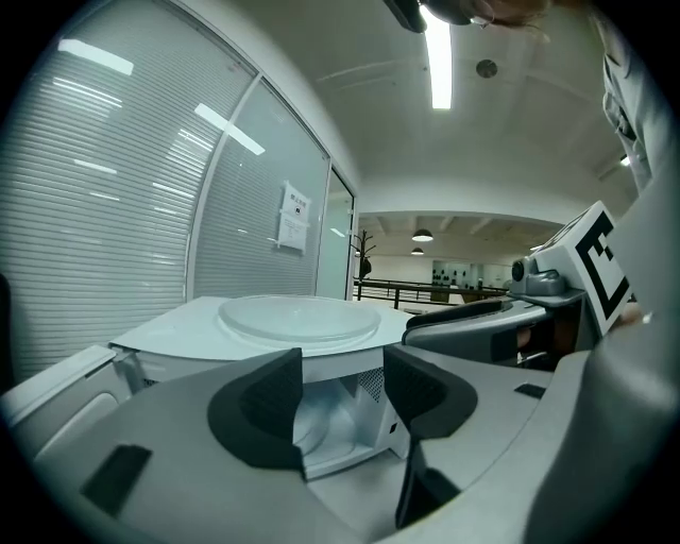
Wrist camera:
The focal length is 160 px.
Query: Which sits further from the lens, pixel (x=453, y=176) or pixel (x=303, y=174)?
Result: pixel (x=453, y=176)
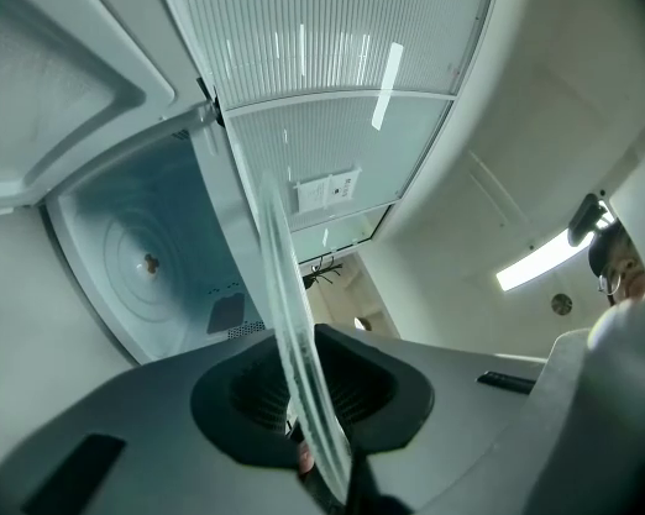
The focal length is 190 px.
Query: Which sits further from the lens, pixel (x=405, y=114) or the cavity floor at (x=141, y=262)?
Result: pixel (x=405, y=114)
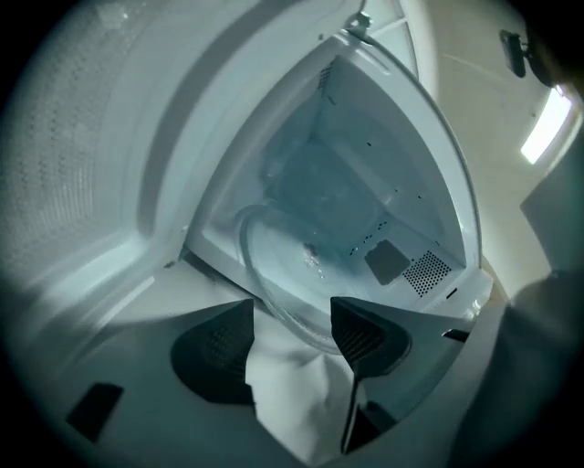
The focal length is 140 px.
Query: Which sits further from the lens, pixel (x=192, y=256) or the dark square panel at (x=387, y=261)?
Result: the dark square panel at (x=387, y=261)
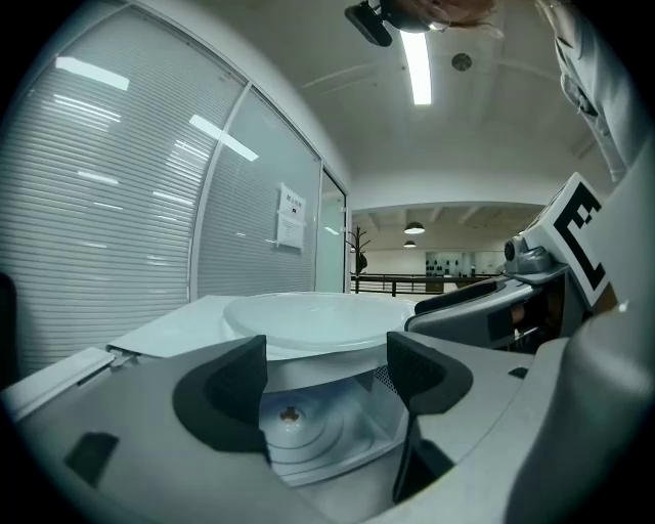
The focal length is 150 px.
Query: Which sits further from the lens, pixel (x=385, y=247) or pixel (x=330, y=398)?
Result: pixel (x=385, y=247)
